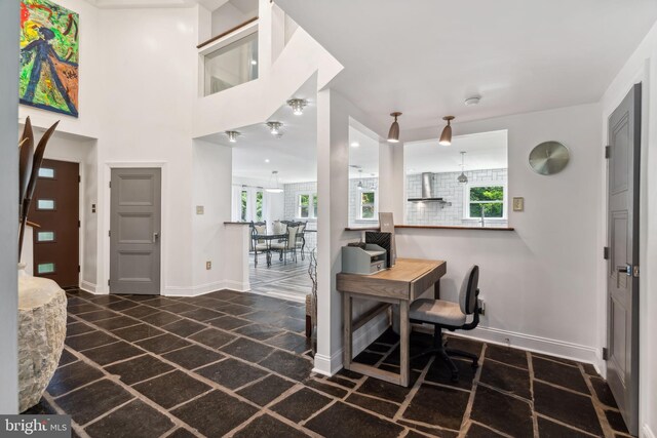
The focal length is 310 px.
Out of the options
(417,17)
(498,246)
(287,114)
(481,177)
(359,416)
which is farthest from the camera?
(481,177)

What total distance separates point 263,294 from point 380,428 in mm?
3104

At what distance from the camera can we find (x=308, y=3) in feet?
4.79

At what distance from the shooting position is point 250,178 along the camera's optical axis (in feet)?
32.3

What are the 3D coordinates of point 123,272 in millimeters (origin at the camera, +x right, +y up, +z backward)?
(-2999, -782, -4477)

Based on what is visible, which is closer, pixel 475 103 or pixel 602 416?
pixel 602 416

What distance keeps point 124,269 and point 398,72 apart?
4.55 m

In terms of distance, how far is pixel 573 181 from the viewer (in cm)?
262

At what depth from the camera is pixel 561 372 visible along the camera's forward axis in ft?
7.75

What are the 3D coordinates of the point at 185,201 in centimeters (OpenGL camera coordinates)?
(-206, 25, -439)

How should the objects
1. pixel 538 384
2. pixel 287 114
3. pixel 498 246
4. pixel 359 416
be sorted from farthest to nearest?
1. pixel 287 114
2. pixel 498 246
3. pixel 538 384
4. pixel 359 416

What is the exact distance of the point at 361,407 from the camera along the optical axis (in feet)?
6.28

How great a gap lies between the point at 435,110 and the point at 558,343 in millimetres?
2314

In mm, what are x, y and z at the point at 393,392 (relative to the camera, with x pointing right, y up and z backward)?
(446, -1188, -2094)

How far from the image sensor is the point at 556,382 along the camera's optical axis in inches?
87.7

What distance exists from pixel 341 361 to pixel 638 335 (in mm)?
1843

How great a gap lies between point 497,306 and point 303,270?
4.30m

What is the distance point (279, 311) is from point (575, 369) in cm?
290

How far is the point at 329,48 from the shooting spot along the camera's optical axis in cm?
185

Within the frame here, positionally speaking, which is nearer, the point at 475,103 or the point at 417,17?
the point at 417,17

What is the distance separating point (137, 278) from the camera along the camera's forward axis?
4473mm

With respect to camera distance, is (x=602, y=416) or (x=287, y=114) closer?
(x=602, y=416)

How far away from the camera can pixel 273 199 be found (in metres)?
10.8
